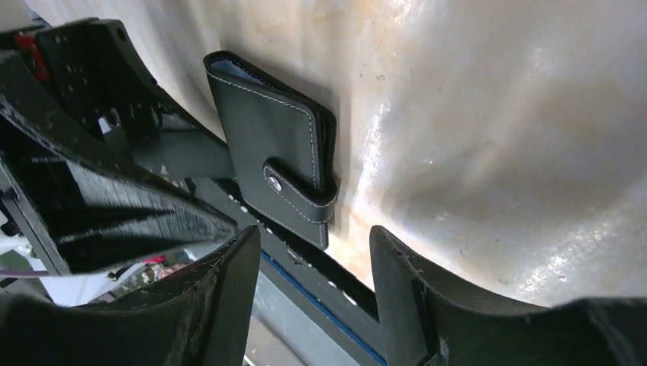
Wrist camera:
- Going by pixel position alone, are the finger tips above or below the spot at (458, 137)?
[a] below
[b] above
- a
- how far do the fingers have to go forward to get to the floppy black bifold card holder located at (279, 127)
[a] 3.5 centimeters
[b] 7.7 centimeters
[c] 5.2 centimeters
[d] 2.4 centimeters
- a
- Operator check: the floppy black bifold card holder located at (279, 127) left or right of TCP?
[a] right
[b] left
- b
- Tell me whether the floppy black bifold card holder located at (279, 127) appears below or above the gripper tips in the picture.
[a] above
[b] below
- a
